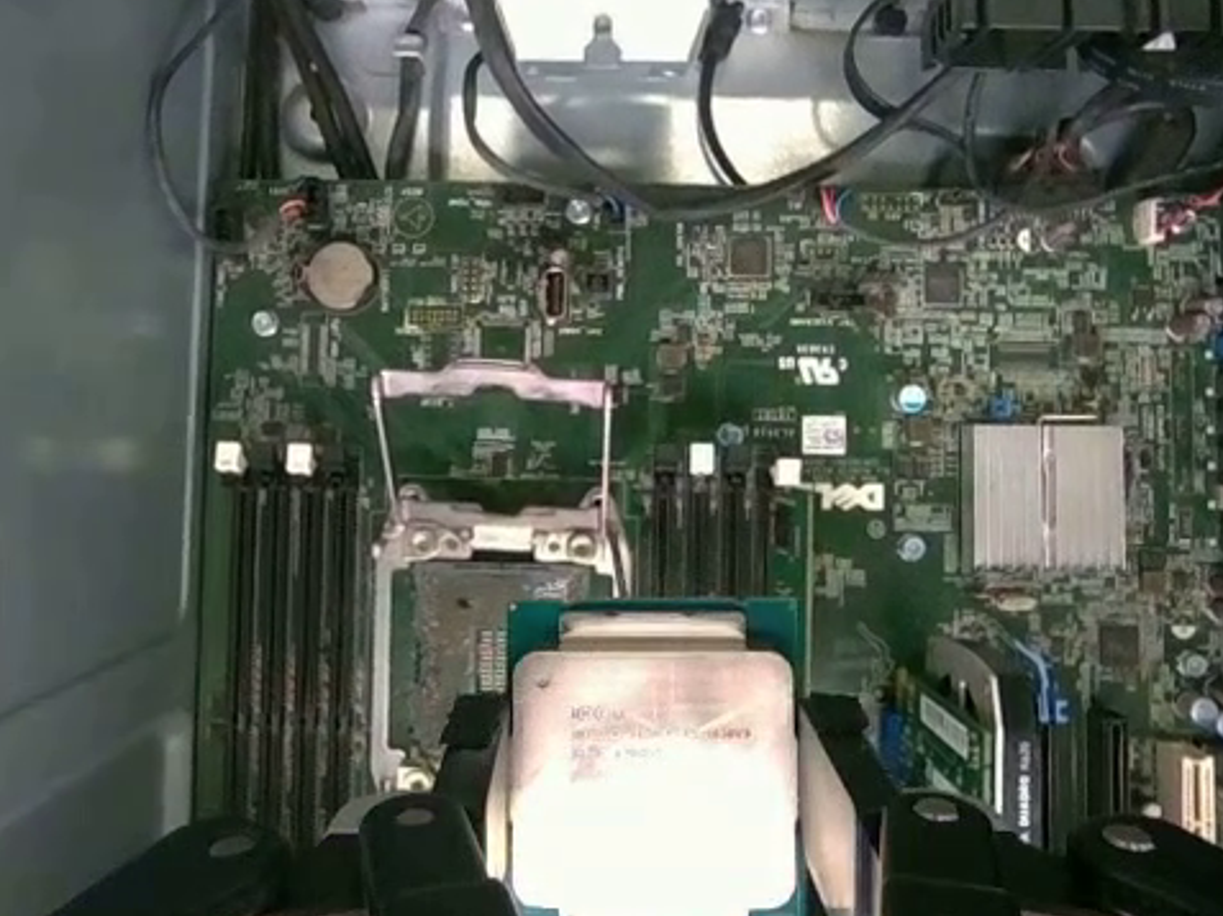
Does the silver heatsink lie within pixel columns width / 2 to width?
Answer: yes
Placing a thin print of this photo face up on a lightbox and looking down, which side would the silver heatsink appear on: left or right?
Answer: right
